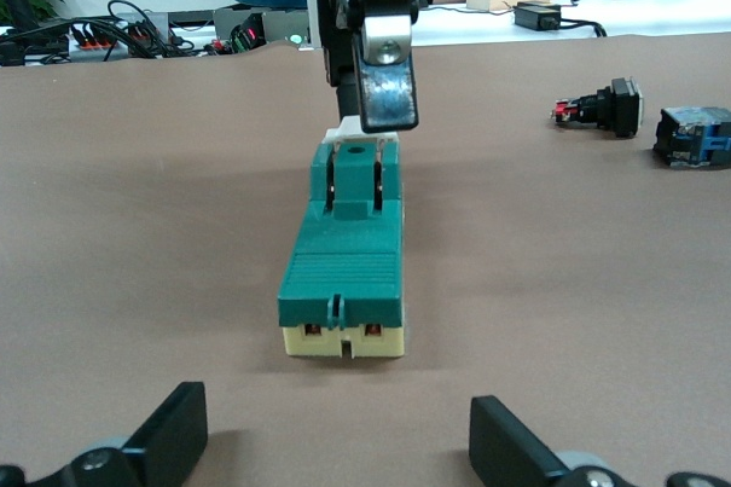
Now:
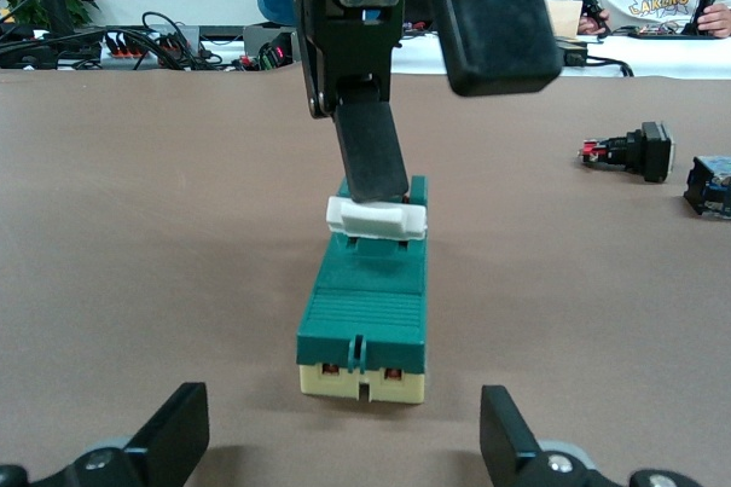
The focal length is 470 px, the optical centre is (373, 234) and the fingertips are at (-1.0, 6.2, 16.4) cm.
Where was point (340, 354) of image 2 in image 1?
[320, 314]
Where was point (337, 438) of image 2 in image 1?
[323, 393]
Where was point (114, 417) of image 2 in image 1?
[107, 389]
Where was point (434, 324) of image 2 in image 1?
[410, 280]
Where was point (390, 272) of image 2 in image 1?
[366, 234]
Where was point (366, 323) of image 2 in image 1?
[344, 282]
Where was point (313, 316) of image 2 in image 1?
[292, 280]
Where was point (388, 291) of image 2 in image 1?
[364, 252]
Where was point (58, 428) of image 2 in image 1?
[54, 404]
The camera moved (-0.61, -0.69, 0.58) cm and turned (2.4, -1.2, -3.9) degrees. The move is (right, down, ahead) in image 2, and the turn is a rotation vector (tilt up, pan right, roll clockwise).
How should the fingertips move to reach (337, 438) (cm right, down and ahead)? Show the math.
Match in image 1: (323, 393)
Lens distortion: small
Without the rotation = (323, 393) rotated by (-2.4, 1.2, 3.9) degrees = (321, 411)
Shift in y = 411 - 438 = -27 px
Pixels from centre = 411 - 234 = 177 px
Depth = (focal length · move down - pixels from centre · move ahead) / shift = (470 · (-0.69) - 177 · 0.58) / (-27) = (-324.3 - 102.66) / (-27) = -426.96 / (-27) = 15.8 cm
Right of the camera = (x - centre x) · depth / focal length = (337 - 373) · 15.8 / 470 = -1.2 cm
Down from the camera = (y - centre y) · depth / focal length = (438 - 234) · 15.8 / 470 = 6.9 cm
Offset = (right, down, depth) - fingertips = (-1.2, 6.9, 15.8) - (-1.0, 6.2, 16.4) = (-0.2, 0.7, -0.6) cm
Between the fingers? yes
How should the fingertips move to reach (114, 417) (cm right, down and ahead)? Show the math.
Match in image 1: (107, 389)
Lens distortion: small
Without the rotation = (107, 389) rotated by (-2.4, 1.2, 3.9) degrees = (106, 391)
Shift in y = 391 - 417 = -26 px
Pixels from centre = 391 - 234 = 157 px
Depth = (focal length · move down - pixels from centre · move ahead) / shift = (470 · (-0.69) - 157 · 0.58) / (-26) = (-324.3 - 91.06) / (-26) = -415.36 / (-26) = 16.0 cm
Right of the camera = (x - centre x) · depth / focal length = (114 - 373) · 16.0 / 470 = -8.8 cm
Down from the camera = (y - centre y) · depth / focal length = (417 - 234) · 16.0 / 470 = 6.2 cm
Offset = (right, down, depth) - fingertips = (-8.8, 6.2, 16.0) - (-1.0, 6.2, 16.4) = (-7.8, 0.0, -0.4) cm
Between the fingers? no
